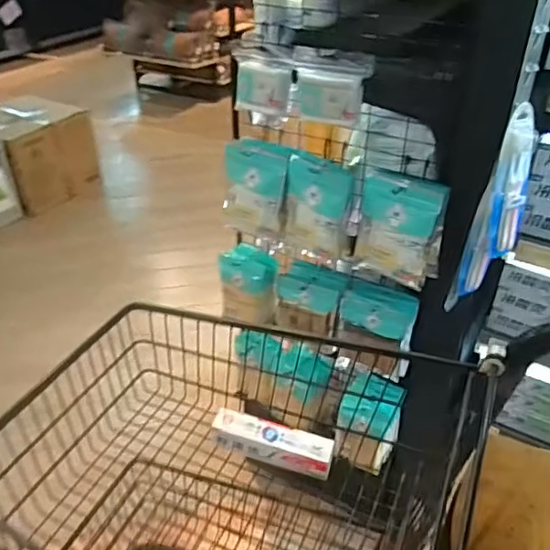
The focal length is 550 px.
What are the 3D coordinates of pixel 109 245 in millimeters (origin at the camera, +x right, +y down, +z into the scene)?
(-846, -152, 2805)

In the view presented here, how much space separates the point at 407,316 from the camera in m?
0.980

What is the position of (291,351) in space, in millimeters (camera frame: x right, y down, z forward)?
(41, 186, 1337)

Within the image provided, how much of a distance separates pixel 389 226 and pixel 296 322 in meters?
0.317

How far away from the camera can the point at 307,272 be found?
1.119 meters

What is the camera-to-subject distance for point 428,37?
81.1cm

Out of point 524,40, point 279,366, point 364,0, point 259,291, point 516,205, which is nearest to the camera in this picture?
point 524,40

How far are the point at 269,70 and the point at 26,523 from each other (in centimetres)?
76.1

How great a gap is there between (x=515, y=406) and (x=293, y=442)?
570 mm

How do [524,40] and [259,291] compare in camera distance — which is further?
[259,291]

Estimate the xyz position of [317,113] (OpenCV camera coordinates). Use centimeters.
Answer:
(6.9, -26.1, 89.0)

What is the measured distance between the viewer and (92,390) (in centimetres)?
81.6

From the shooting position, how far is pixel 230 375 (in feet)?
4.708

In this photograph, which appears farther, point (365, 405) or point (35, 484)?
point (365, 405)

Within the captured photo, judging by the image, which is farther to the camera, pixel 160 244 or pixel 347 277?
pixel 160 244

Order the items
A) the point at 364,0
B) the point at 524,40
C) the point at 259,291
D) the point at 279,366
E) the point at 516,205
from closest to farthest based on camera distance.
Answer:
the point at 524,40 < the point at 516,205 < the point at 364,0 < the point at 259,291 < the point at 279,366

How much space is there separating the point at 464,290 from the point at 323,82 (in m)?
0.428

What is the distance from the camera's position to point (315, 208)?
95.0cm

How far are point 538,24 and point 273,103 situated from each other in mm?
407

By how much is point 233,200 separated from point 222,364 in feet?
1.731

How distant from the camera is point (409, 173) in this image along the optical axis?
92.0cm

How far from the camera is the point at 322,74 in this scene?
859 millimetres

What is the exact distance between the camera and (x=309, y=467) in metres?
0.812
